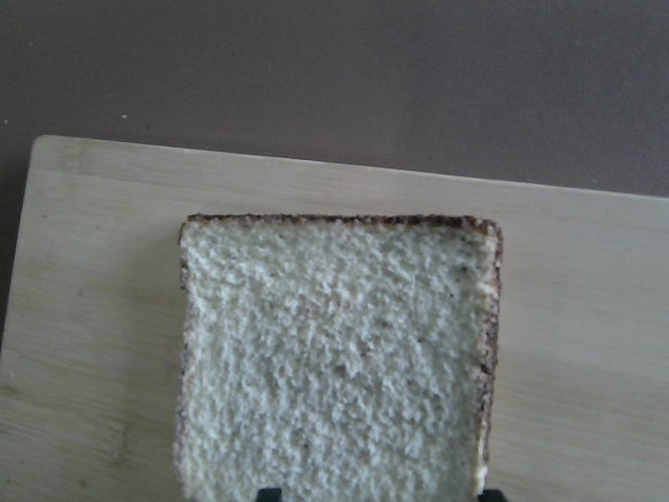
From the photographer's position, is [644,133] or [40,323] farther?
[40,323]

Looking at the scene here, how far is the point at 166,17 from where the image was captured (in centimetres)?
21.4

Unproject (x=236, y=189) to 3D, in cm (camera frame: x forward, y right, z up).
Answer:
(18.7, -3.8, 2.3)

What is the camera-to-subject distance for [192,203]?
0.625 feet

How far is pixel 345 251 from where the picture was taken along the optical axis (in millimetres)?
161

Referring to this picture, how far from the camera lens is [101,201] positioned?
20.0 centimetres

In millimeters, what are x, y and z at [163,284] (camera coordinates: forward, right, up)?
(190, -68, -14)

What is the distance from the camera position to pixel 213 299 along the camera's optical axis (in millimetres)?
170

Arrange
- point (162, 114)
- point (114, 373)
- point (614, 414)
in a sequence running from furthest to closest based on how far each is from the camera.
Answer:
point (162, 114)
point (114, 373)
point (614, 414)

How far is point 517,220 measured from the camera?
0.16 metres

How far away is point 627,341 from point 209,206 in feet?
0.50

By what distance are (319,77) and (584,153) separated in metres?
0.10

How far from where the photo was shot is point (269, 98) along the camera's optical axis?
19.8 centimetres

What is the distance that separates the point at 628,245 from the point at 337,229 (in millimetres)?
92

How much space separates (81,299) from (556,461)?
18.5cm

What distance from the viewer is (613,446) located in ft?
0.48

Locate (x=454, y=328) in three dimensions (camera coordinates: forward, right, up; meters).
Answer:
(0.153, 0.037, -0.025)

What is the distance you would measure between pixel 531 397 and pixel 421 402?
35 mm

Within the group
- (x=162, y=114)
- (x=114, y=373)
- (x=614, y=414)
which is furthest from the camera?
(x=162, y=114)

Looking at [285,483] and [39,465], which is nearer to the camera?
[285,483]

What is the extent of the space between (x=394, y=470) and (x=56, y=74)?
0.745ft

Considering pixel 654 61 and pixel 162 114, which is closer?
pixel 654 61

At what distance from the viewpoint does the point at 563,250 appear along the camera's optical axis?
6.12 inches
